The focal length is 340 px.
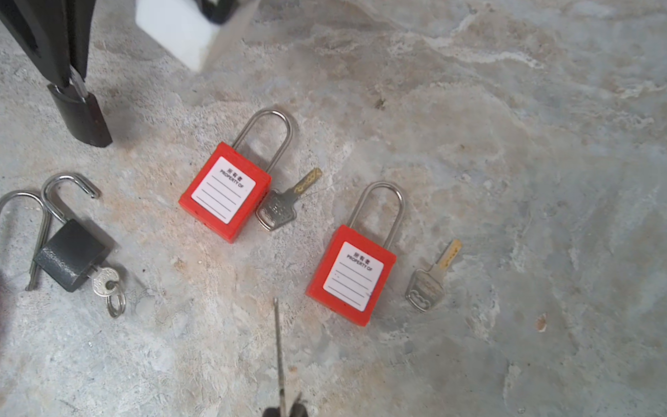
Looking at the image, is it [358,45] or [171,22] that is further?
[358,45]

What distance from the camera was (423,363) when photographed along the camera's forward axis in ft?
0.732

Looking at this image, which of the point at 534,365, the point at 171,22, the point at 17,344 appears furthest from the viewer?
the point at 534,365

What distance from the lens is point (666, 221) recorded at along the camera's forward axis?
11.37 inches

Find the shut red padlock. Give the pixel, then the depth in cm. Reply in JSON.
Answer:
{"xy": [224, 192], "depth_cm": 19.7}

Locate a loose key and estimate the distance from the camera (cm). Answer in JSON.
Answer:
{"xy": [284, 206], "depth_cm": 22.2}

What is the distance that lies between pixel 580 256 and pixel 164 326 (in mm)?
285

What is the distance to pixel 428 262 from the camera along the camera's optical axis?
0.785 feet

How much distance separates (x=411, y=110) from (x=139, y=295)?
0.724 feet

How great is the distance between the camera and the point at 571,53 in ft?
1.002

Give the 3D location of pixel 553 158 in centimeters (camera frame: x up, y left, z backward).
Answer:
(3.2, -15.6, -28.0)

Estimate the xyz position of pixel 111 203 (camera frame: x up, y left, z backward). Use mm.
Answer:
(3, 143, -198)

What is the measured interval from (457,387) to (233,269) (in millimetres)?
159

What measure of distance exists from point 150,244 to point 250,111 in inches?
4.25

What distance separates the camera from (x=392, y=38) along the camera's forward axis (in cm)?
27.3

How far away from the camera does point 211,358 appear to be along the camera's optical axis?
0.192 metres

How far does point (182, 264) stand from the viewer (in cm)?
20.0

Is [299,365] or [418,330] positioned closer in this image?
[299,365]

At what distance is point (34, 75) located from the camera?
0.668 feet
